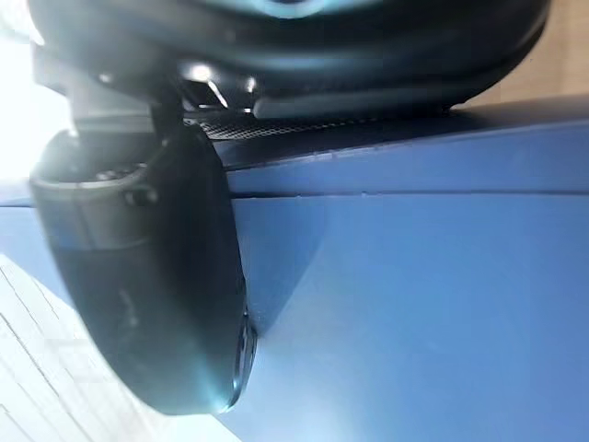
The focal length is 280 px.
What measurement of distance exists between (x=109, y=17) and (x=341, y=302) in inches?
2.84

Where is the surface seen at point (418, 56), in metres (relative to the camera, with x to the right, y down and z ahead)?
(0.021, -0.030, 0.049)

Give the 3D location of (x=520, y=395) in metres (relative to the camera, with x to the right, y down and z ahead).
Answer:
(0.066, 0.051, 0.082)

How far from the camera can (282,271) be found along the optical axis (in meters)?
0.074

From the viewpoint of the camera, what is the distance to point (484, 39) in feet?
0.158

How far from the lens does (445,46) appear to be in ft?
0.158

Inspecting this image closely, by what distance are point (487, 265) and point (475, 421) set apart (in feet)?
0.246

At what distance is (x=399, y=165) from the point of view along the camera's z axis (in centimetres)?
5.1

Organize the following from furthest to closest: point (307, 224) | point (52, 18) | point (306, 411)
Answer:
point (306, 411)
point (307, 224)
point (52, 18)

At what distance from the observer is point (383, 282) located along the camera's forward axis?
0.215 ft

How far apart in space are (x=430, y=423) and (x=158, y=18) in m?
0.130

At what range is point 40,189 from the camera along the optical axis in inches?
1.61

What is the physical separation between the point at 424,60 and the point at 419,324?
0.190 ft

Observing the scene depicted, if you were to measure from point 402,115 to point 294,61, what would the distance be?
0.087 feet

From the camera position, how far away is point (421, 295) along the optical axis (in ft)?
0.210

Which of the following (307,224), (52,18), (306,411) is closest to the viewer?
(52,18)

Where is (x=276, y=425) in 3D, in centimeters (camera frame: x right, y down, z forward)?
(-1.1, 9.6, 13.3)

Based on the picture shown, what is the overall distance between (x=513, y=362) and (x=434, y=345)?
0.020 m

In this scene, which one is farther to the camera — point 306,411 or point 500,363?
point 306,411

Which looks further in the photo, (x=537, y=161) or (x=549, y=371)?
(x=549, y=371)

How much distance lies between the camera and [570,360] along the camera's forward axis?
6.7cm

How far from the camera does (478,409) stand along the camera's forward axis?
0.091m
